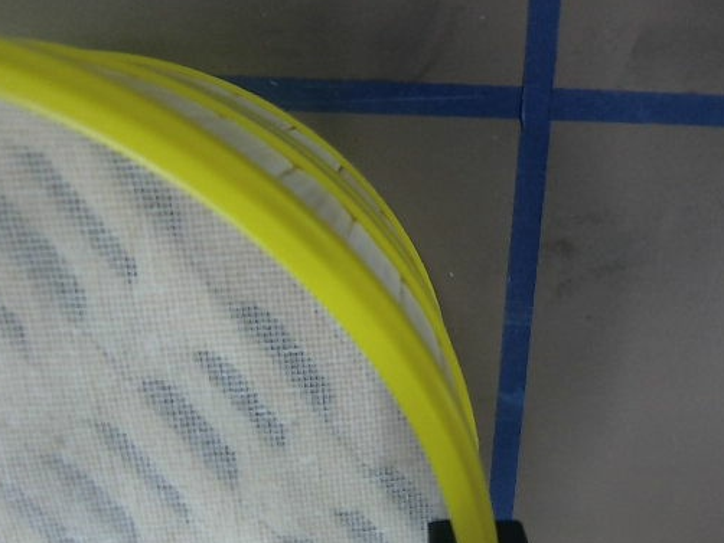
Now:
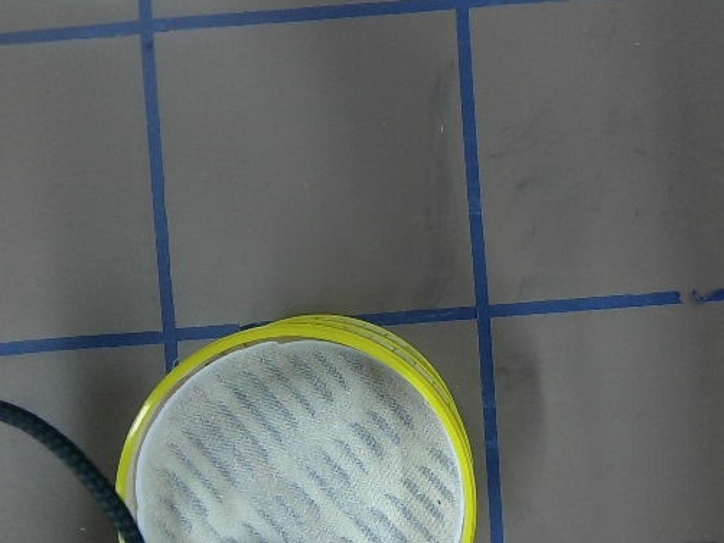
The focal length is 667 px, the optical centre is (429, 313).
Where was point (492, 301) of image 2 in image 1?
[563, 81]
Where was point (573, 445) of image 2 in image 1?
[677, 417]
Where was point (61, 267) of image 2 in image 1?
out of view
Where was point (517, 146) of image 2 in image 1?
out of view
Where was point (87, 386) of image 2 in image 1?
out of view
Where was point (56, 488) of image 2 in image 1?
out of view
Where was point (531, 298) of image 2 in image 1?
[655, 85]
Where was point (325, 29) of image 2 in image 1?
out of view
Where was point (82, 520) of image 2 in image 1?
out of view
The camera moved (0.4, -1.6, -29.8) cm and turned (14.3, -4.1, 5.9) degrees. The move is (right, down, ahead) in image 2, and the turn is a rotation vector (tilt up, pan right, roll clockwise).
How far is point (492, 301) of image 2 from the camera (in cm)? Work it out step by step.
In image 1: (563, 81)
Lens distortion: small
Without the rotation = (563, 81) rotated by (-14.3, 4.1, -5.9) degrees = (589, 240)
Parallax in x = 589 - 492 = 97 px
Pixels from centre = 589 - 429 = 160 px
Depth = (focal length × move right - pixels from centre × move ahead) / parallax = (667 × 0.4 - 160 × (-29.8)) / 97 = (266.8 - (-4768)) / 97 = 5034.8 / 97 = 51.9 cm
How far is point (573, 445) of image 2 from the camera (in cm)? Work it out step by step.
In image 1: (677, 417)
Lens distortion: small
Without the rotation = (677, 417) rotated by (-14.3, 4.1, -5.9) degrees = (773, 572)
Parallax in x = 773 - 573 = 200 px
Pixels from centre = 773 - 429 = 344 px
Depth = (focal length × move right - pixels from centre × move ahead) / parallax = (667 × 0.4 - 344 × (-29.8)) / 200 = (266.8 - (-10251.2)) / 200 = 10518 / 200 = 52.6 cm
